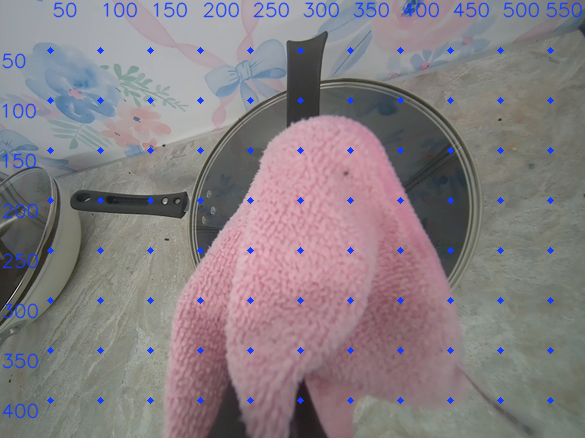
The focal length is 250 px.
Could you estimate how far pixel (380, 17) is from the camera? 14.5 in
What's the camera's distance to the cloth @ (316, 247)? 2.9 in
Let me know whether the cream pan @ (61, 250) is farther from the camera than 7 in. yes
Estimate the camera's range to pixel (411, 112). 11.7 in
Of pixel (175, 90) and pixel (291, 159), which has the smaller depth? pixel (291, 159)
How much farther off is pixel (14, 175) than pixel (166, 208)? 5.5 in
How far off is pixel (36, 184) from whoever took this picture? 17.8 in
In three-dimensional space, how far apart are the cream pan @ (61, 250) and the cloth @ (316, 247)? 19.7 in
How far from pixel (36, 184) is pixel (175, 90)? 13.4 in
